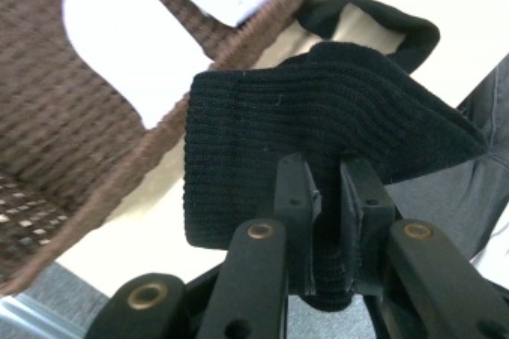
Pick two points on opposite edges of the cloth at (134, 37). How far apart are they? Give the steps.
True size ≈ 8.1 cm
Endpoints: (98, 71), (165, 9)
Size in pixels = √((165 − 98)² + (71 − 9)²) = 91 px
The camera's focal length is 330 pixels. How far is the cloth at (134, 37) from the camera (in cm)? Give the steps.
Depth = focal length × true size / size in pixels = 330 × 8.1 / 91 = 29.4 cm
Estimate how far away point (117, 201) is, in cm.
29.1
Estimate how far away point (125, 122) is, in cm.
30.0
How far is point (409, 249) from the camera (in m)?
0.066
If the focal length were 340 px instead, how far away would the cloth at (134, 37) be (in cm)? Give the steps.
Depth = focal length × true size / size in pixels = 340 × 8.1 / 91 = 30.3 cm
